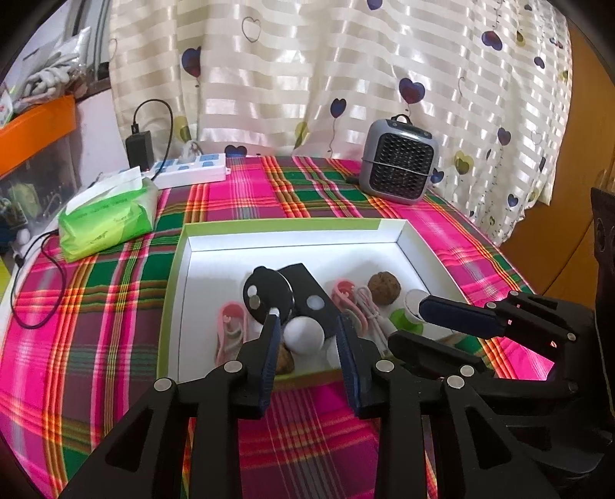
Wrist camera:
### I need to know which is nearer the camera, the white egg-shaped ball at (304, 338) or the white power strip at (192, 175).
the white egg-shaped ball

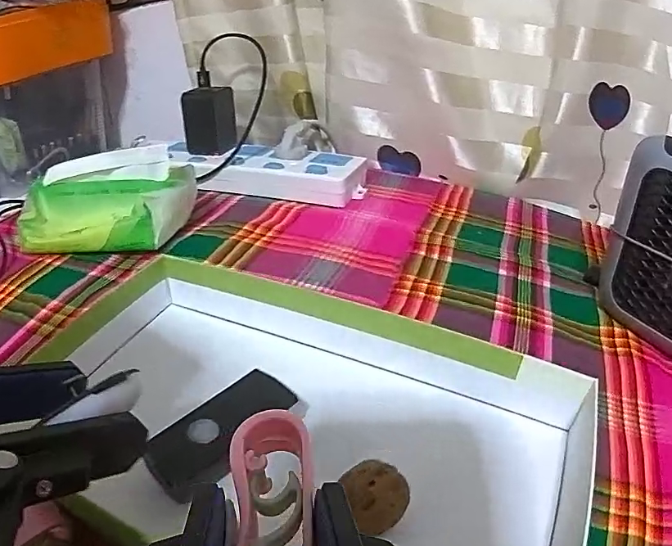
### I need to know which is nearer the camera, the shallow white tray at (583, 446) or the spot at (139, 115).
the shallow white tray at (583, 446)

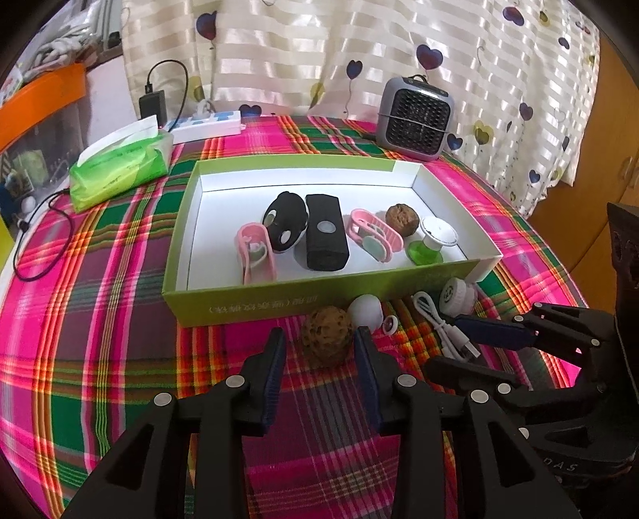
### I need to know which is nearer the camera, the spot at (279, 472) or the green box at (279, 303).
the spot at (279, 472)

